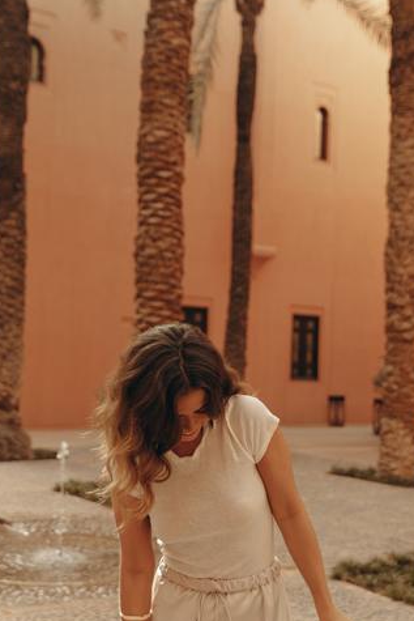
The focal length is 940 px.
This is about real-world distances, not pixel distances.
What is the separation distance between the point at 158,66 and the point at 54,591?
628cm

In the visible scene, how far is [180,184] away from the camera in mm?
10444

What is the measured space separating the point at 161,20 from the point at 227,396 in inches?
347

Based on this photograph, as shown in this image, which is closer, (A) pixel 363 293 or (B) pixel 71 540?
(B) pixel 71 540

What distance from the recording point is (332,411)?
22466 mm

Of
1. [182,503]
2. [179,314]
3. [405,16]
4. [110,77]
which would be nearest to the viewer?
[182,503]

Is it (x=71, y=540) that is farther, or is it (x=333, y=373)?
(x=333, y=373)

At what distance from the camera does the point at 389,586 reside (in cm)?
590

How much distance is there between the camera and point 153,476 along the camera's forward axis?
6.90ft

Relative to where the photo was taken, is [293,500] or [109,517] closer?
[293,500]

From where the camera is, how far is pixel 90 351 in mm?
18969

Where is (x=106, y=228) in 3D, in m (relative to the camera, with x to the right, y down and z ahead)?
(-2.08, -1.70, 19.33)

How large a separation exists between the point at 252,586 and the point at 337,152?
2161cm

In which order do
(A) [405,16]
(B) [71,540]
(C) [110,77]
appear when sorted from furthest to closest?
1. (C) [110,77]
2. (A) [405,16]
3. (B) [71,540]

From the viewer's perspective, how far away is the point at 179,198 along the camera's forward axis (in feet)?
33.6

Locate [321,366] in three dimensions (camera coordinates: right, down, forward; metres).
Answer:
(2.77, 1.35, 22.57)

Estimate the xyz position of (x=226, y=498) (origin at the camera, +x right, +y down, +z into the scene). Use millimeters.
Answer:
(45, 434, 2149)

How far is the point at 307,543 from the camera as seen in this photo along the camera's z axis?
221cm

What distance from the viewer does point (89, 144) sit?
62.9 ft

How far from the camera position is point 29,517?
27.0 feet

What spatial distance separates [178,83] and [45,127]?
903 centimetres

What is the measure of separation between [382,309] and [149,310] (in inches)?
588

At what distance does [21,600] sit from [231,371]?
3652 millimetres
